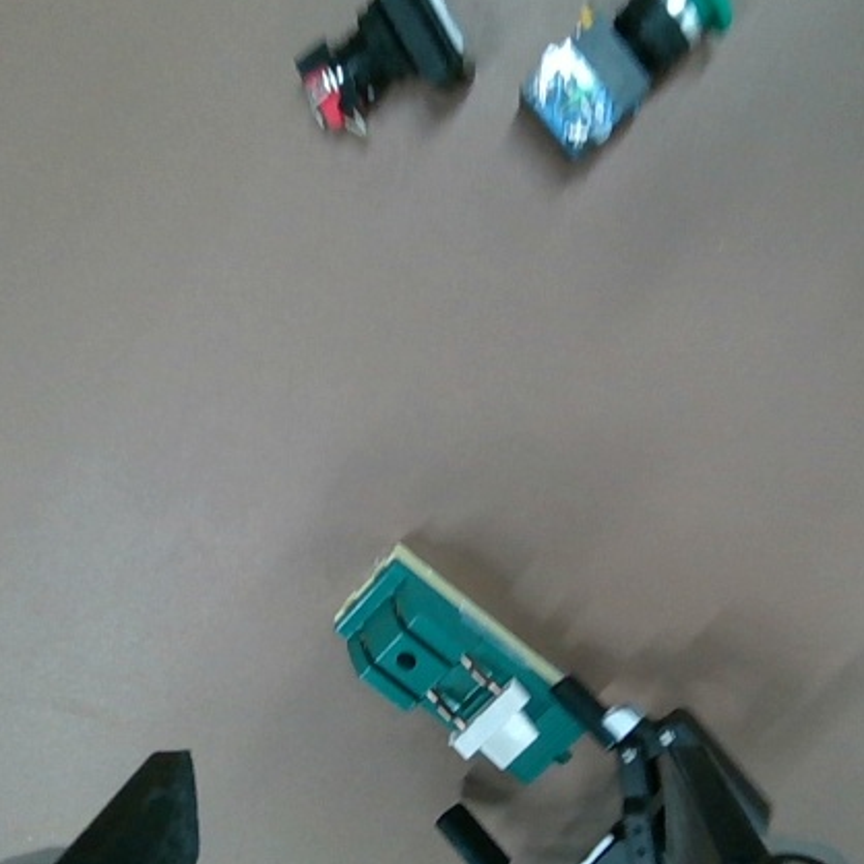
Estimate how much forward motion is left before the fingertips draw level with the switch at 439,672. -> About 17.0 centimeters
